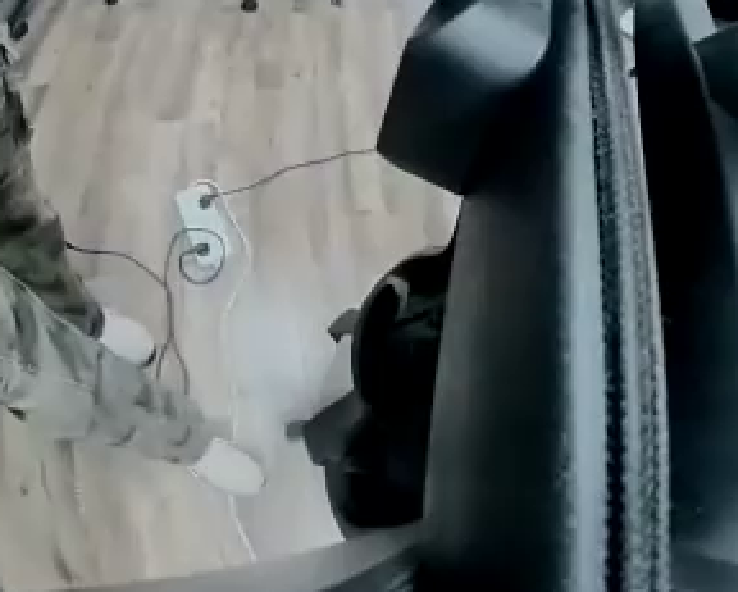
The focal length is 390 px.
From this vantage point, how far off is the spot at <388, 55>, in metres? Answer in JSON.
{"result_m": 1.459}
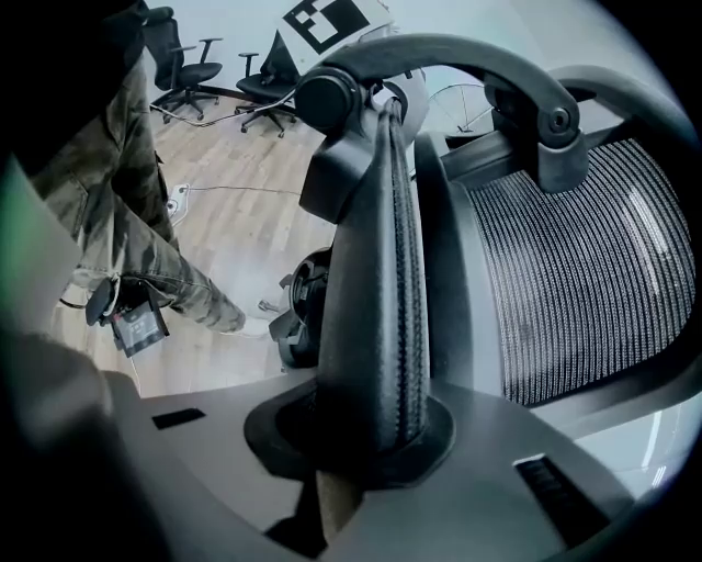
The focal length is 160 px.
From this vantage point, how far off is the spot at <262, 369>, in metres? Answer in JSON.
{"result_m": 0.798}
